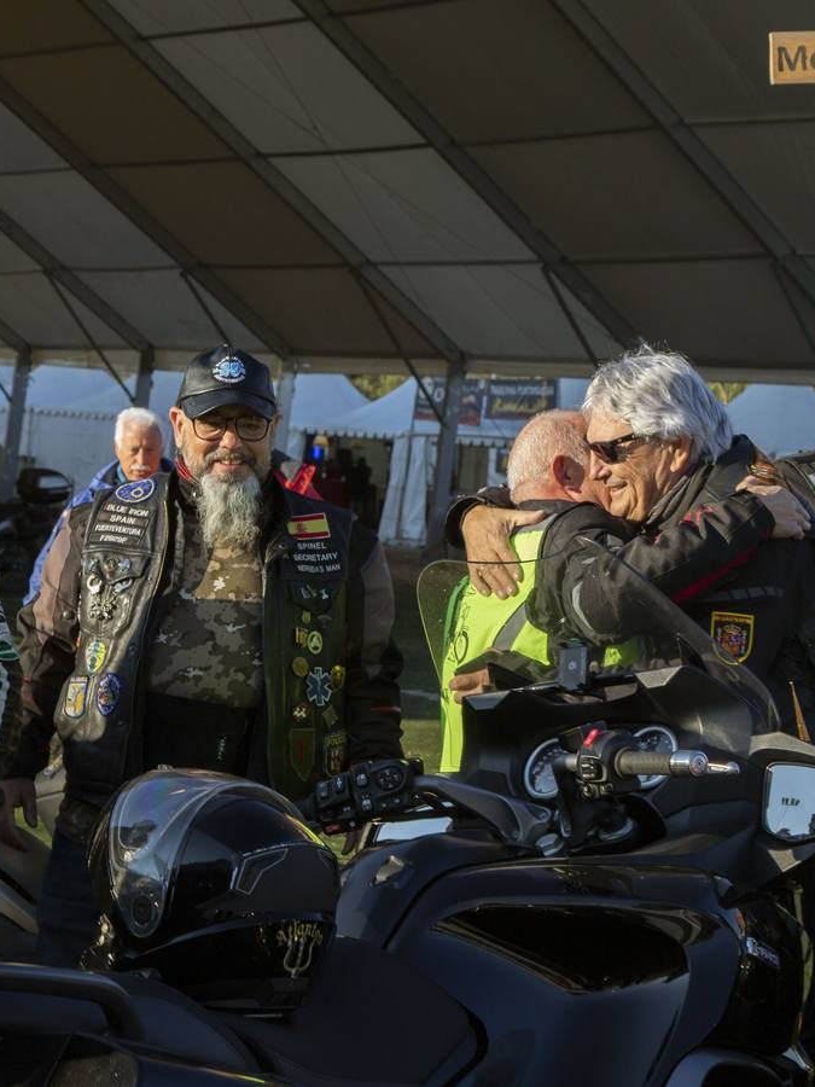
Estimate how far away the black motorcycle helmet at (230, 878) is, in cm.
173.5
